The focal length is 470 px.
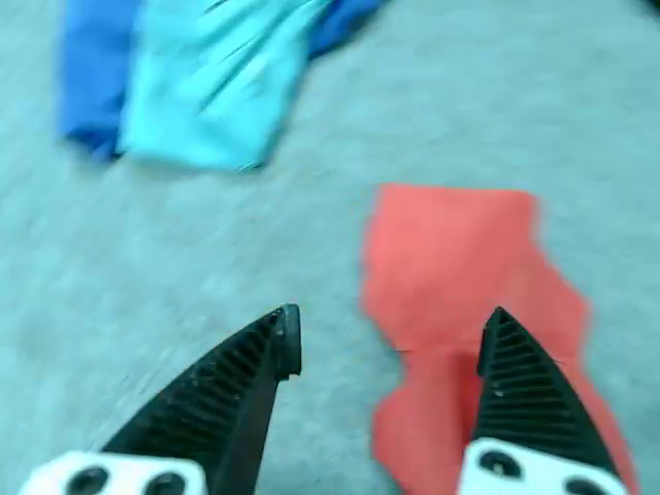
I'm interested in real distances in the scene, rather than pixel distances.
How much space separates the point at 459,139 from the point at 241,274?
0.599 feet

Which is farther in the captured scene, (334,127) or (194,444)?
(334,127)

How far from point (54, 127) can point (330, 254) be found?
0.197m

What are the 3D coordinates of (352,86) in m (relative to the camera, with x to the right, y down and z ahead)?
(0.024, -0.112, 0.337)

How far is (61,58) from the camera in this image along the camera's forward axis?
30.4 centimetres

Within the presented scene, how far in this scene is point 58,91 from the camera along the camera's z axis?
0.308m

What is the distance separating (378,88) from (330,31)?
0.171 ft

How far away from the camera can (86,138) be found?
0.976 feet

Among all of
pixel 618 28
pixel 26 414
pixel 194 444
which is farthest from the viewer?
pixel 618 28

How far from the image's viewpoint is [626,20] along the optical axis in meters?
0.384

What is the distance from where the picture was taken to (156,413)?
0.088 m

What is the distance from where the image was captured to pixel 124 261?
0.293 m

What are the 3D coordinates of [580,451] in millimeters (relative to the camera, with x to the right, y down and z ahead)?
(44, 35, 78)

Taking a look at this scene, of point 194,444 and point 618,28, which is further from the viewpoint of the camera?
point 618,28

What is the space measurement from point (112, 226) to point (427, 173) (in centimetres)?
21.3

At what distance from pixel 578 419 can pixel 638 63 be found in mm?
399

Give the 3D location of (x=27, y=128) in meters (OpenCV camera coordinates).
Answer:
(-0.187, -0.073, 0.302)

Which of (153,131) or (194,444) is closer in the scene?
(194,444)

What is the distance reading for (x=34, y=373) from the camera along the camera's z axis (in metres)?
0.275

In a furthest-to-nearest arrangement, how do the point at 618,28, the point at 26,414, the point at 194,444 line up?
the point at 618,28, the point at 26,414, the point at 194,444

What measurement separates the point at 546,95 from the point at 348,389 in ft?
0.861

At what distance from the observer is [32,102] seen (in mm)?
306

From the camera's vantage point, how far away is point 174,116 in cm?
29.5
